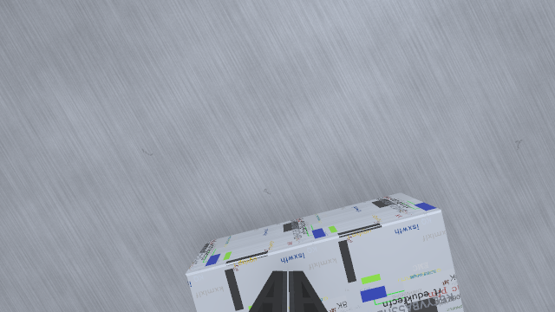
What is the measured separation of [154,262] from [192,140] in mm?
78

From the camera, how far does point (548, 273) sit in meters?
0.166

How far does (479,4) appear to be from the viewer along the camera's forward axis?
0.513 ft

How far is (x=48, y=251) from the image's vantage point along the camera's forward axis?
0.164 meters

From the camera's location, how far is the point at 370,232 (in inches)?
4.80

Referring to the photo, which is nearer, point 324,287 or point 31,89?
point 324,287

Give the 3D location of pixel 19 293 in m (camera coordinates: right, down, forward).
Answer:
(-0.158, 0.084, 0.165)

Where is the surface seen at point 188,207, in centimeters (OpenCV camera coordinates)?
(-5.3, 3.1, 16.3)

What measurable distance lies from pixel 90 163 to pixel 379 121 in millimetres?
173

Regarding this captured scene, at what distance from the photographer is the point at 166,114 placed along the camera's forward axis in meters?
0.159

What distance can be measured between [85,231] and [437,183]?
0.702ft

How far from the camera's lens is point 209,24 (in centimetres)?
15.6

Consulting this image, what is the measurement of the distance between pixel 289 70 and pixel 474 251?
0.516 ft

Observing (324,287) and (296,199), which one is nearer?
(324,287)

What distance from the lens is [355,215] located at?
143 mm

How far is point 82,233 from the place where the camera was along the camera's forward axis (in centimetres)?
16.3
